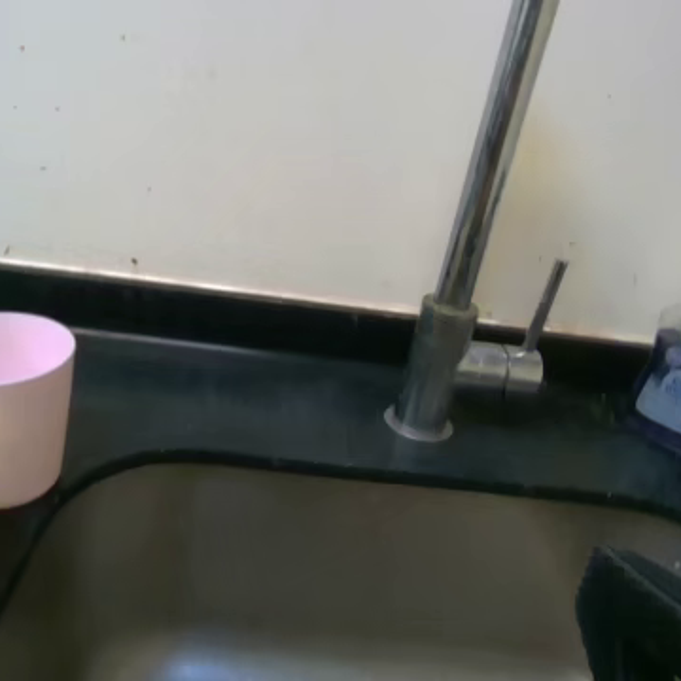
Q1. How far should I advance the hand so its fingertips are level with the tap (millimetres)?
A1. 287 mm

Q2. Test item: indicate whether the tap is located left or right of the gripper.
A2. right

